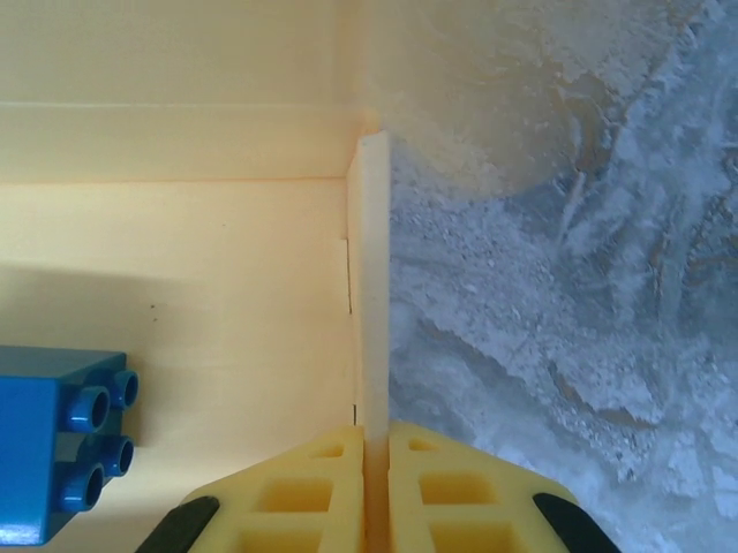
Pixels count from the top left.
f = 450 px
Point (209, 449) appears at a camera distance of 120 millimeters.
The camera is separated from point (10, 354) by 105 millimeters.
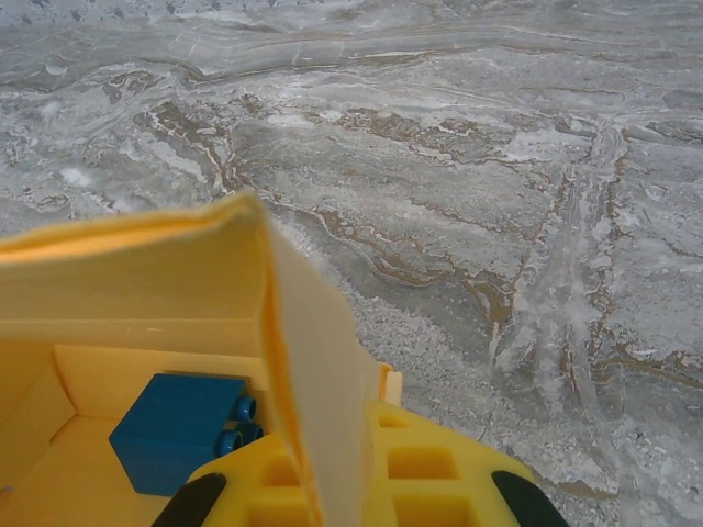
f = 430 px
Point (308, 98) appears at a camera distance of 331 millimeters.
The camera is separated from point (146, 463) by 148 millimeters.
